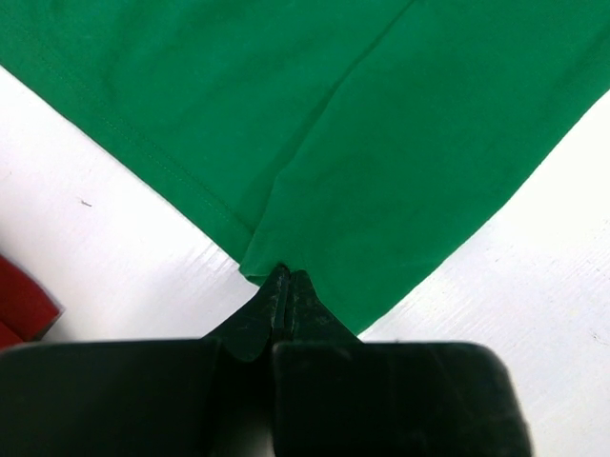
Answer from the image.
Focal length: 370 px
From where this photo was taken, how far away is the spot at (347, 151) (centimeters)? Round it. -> 19cm
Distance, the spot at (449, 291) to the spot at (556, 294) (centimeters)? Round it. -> 6cm
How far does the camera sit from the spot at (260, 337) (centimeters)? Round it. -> 8cm
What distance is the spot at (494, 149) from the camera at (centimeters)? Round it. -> 19cm
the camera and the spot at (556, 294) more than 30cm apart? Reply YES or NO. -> NO
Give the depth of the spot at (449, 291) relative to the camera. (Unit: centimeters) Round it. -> 21cm
